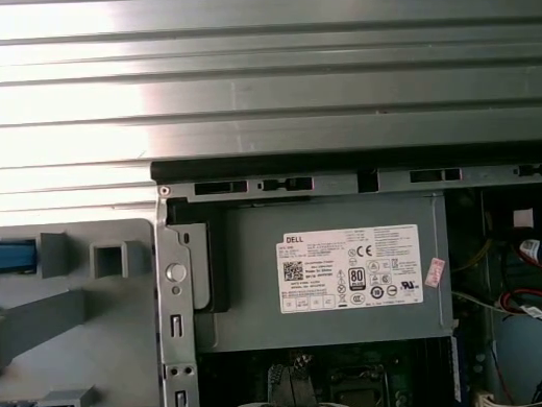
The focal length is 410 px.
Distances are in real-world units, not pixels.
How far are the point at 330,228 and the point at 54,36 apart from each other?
1.079 ft

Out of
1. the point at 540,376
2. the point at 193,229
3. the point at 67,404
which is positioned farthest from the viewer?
the point at 540,376

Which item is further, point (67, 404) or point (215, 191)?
point (67, 404)

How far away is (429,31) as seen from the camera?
0.40 m

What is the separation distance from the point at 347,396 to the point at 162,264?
230 millimetres

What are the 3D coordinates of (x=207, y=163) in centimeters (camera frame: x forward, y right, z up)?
(20.9, -3.2, 2.0)

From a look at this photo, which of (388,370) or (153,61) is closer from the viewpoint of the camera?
(388,370)

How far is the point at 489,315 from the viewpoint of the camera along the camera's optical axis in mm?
364

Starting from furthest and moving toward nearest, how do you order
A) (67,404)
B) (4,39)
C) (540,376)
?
(4,39)
(540,376)
(67,404)

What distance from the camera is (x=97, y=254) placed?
0.33 meters

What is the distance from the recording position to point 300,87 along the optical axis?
387 millimetres

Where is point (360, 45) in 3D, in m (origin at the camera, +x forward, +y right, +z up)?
(0.392, 0.083, 0.147)

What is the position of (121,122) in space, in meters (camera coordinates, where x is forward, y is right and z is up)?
(0.379, -0.137, 0.074)

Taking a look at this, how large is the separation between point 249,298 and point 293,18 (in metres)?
0.28

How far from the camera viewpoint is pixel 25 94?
378 millimetres

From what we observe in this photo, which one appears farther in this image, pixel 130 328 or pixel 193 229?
pixel 130 328

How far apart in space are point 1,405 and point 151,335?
0.14 m

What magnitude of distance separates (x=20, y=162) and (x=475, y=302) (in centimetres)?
42.6

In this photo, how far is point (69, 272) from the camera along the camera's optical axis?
36.3cm

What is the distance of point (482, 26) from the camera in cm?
39.8

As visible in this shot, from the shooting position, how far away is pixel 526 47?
398 mm

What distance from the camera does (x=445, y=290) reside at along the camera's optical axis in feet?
0.72

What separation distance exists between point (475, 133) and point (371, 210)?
0.749 ft
